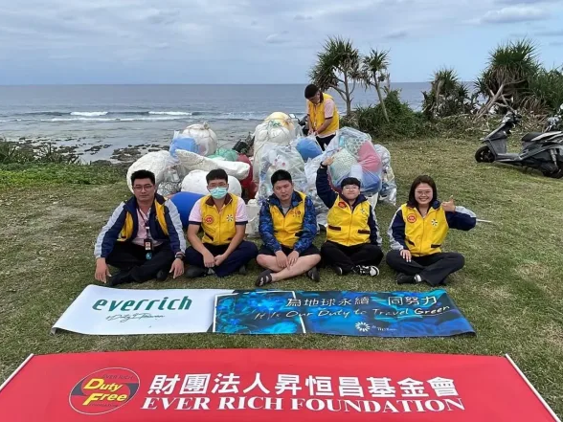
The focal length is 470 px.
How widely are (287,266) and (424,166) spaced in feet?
18.5

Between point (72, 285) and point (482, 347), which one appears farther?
point (72, 285)

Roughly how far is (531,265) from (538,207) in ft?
7.55

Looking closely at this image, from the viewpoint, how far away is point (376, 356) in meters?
2.77

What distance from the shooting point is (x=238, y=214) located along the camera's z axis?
4290mm

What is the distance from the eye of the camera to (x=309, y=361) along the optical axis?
2.72m

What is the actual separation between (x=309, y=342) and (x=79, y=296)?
72.9 inches

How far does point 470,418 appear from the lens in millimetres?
2229

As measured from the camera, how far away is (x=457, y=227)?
13.4 feet

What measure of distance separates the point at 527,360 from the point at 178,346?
84.2 inches

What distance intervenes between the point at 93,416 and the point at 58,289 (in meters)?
1.96

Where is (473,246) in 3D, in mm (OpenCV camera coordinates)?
(1958, 361, 4770)

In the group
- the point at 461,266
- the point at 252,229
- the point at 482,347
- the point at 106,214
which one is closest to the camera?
the point at 482,347

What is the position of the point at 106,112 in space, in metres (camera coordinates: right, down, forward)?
(-15.07, -8.52, 41.29)

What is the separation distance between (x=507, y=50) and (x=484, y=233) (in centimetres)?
1066

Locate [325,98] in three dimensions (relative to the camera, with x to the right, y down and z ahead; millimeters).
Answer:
(665, -1722, 7195)

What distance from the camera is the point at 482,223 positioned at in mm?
5517

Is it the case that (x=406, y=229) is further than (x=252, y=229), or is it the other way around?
(x=252, y=229)

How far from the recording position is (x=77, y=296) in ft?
12.5

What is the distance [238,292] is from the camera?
3.74 m

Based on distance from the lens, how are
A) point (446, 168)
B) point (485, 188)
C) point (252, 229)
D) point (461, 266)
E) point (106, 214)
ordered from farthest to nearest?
1. point (446, 168)
2. point (485, 188)
3. point (106, 214)
4. point (252, 229)
5. point (461, 266)

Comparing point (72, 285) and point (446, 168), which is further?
point (446, 168)

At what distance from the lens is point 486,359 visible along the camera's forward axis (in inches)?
109
